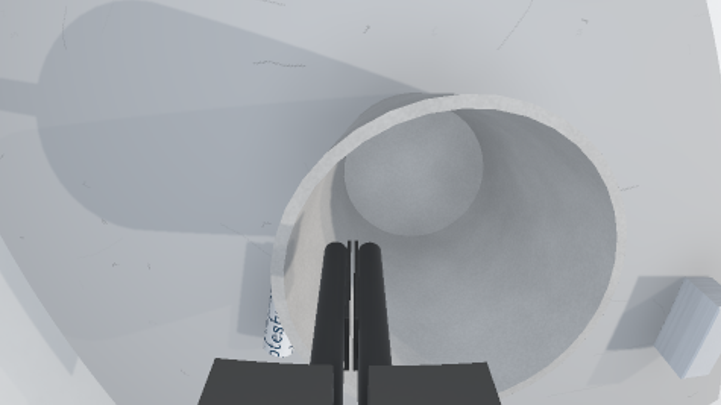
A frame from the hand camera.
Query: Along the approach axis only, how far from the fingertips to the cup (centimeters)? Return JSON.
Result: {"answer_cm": 7.4}
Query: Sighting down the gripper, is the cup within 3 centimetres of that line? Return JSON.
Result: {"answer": false}
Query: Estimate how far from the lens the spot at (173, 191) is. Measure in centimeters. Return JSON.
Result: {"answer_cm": 19.0}
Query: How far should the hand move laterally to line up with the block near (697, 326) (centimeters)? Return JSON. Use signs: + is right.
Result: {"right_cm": 17.7}
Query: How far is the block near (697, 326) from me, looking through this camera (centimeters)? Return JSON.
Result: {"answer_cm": 18.5}
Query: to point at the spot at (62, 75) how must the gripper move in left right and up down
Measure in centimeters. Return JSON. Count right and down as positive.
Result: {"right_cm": -12.5, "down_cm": -3.5}
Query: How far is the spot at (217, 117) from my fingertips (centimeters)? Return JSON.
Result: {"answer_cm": 10.3}
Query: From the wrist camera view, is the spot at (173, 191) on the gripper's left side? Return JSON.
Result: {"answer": true}
